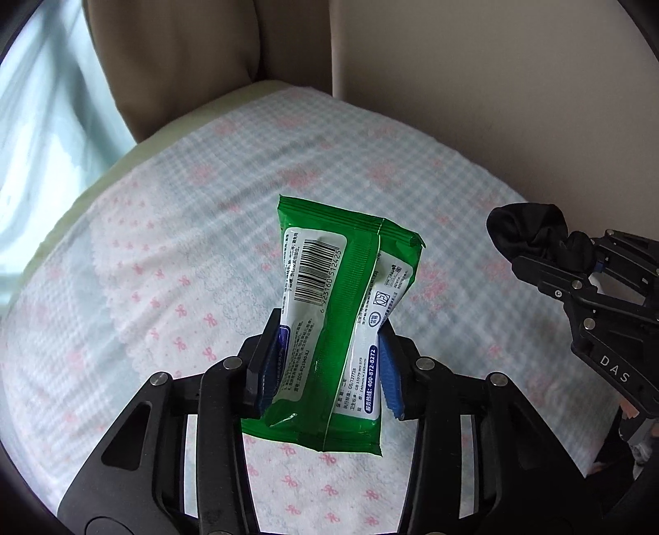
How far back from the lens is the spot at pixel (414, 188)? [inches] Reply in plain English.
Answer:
12.4 inches.
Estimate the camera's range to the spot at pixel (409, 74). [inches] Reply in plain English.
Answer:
Close to 16.7 inches.
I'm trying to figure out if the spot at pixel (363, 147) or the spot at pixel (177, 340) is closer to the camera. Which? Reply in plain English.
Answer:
The spot at pixel (177, 340) is nearer.
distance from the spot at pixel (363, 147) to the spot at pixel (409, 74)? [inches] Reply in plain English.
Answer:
My estimate is 10.1 inches.
